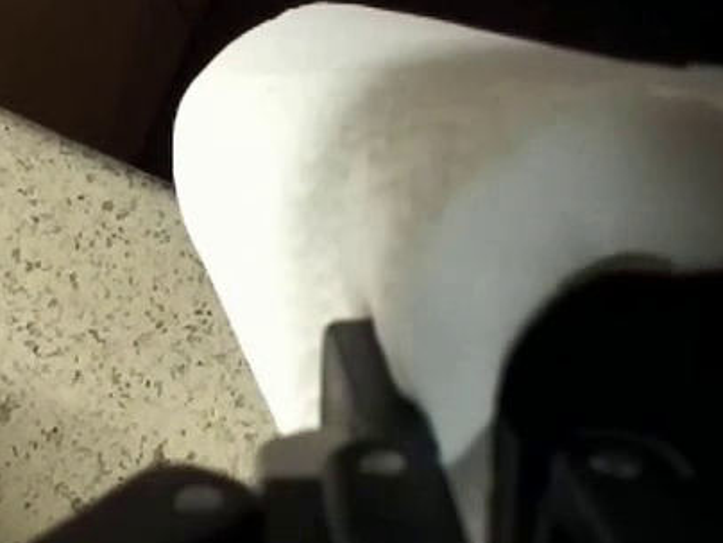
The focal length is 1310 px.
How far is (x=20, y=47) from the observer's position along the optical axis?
86.4 centimetres

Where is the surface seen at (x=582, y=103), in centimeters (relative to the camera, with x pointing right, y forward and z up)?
(2.8, 17.6, 2.2)

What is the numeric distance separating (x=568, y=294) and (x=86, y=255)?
1.613 feet

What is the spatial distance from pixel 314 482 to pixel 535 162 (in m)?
0.06

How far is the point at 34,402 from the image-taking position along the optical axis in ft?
2.08

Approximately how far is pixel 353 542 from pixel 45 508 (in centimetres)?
54.9

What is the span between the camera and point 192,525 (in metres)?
0.11

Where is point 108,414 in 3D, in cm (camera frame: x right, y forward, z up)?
(-12.5, 63.4, -7.0)

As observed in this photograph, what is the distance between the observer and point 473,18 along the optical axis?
148.9 centimetres

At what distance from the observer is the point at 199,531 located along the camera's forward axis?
0.11 meters

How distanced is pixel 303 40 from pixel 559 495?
0.14 m

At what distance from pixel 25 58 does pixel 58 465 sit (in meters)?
0.36

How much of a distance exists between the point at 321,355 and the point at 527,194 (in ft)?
0.11

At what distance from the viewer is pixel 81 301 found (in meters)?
0.64

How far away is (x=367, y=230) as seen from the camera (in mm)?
182

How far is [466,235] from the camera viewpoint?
16.7cm

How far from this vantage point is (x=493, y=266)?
167 mm

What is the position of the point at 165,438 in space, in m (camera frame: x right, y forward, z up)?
(-0.096, 0.633, -0.081)
